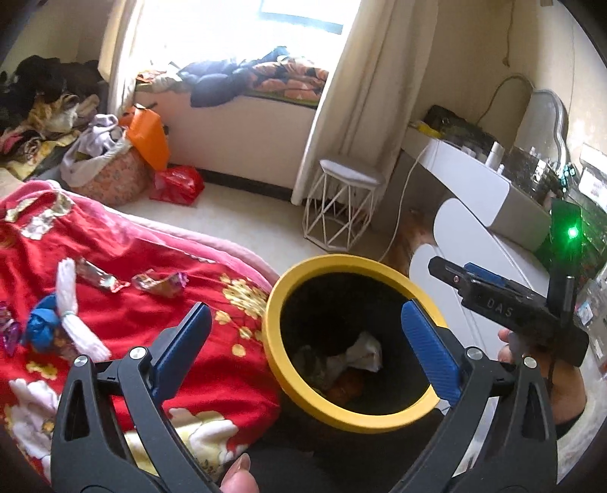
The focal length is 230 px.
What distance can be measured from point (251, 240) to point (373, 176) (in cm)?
69.5

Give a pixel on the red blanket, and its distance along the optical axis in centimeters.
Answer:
(113, 266), 23.8 centimeters

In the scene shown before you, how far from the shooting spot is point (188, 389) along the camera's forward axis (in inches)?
6.81

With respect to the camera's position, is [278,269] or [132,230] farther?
[278,269]

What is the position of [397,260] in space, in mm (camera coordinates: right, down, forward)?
(510, 105, 1206)

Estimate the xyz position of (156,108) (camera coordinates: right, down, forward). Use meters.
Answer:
(-1.042, -0.940, 1.205)

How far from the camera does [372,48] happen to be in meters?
0.875

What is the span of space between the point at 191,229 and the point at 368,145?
3.549 ft

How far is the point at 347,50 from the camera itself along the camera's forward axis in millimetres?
827

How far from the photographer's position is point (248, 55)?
1.194 metres

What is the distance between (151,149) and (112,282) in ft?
4.277

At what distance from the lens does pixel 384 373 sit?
36.5 centimetres

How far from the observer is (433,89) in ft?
3.293

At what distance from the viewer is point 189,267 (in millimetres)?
296

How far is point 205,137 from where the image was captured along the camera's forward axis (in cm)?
134.5

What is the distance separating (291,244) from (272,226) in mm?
174

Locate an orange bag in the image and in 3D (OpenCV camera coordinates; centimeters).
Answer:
(148, 137), at (-92.4, -62.3, 106.8)

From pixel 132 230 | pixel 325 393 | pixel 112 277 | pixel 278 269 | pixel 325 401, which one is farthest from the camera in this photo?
pixel 278 269

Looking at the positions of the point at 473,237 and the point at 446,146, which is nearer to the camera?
the point at 473,237

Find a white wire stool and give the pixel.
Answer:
(345, 204)
